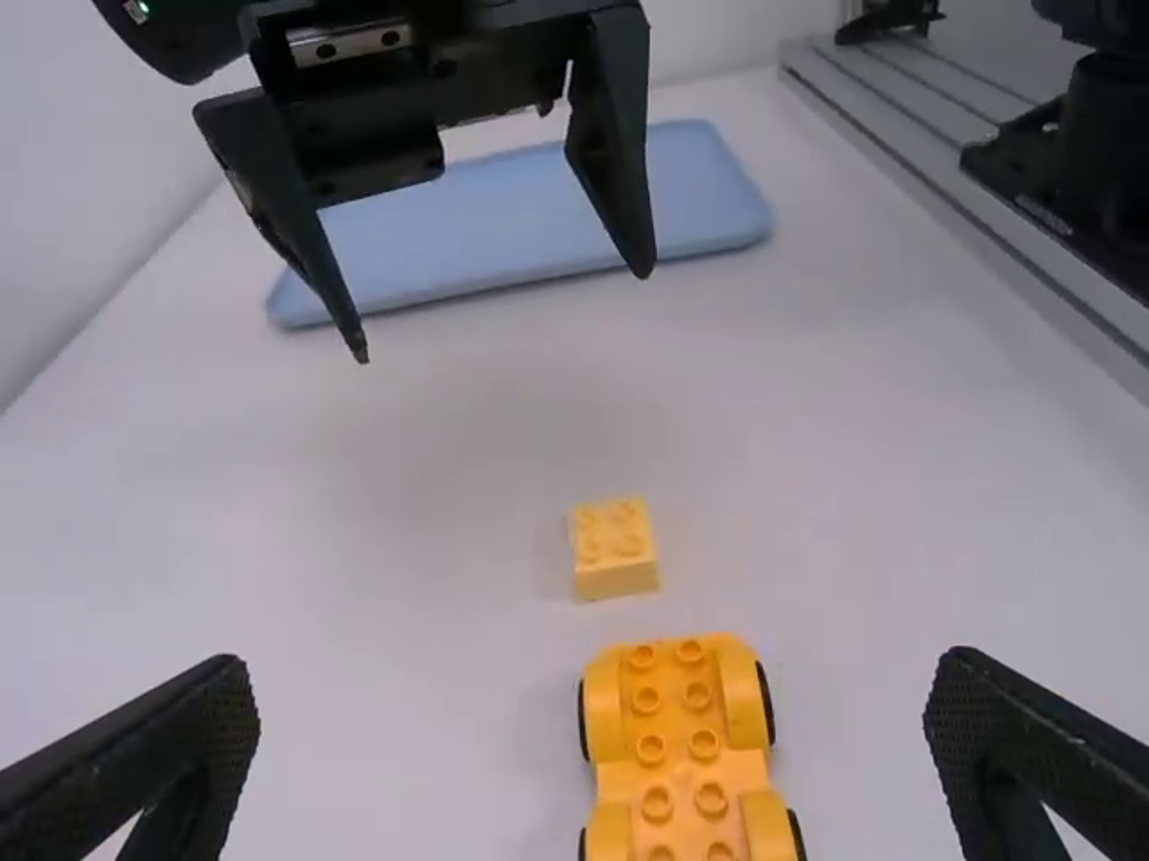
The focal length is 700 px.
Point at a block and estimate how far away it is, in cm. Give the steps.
Position in the image: (614, 547)
Edge pixels: (609, 502), (617, 596)
Size in pixels = sqrt((617 - 609)^2 + (596 - 502)^2) = 94 px
True size: about 4.0 cm
Depth = focal length * true size / size in pixels = 700 * 4.0 / 94 = 29.8 cm
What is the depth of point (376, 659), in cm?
28.2
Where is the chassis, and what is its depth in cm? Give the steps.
Position in the image: (690, 754)
Edge pixels: (584, 747), (771, 747)
Size in pixels = 771 - 584 = 187 px
True size: about 5.7 cm
Depth = focal length * true size / size in pixels = 700 * 5.7 / 187 = 21.3 cm
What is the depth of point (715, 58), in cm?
84.0
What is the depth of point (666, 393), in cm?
38.3
